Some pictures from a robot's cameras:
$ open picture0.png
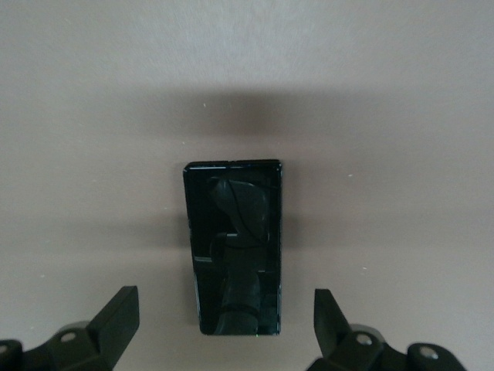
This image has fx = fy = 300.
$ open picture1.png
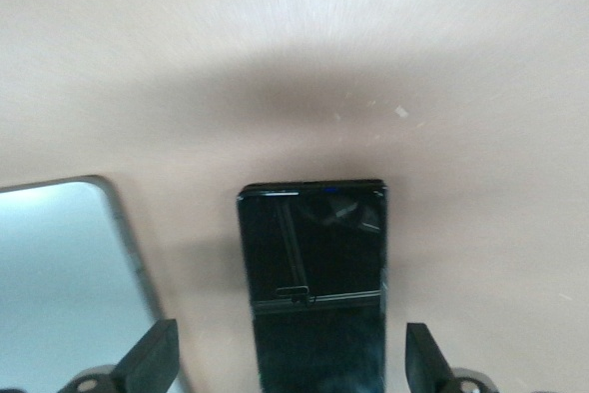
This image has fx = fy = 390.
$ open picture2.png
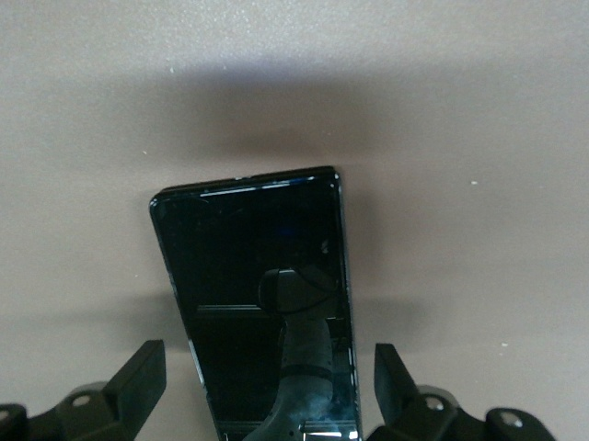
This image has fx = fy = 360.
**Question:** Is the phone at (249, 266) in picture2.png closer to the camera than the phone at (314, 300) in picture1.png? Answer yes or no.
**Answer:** Yes.

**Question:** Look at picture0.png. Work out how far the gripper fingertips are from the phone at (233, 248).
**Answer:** 73mm.

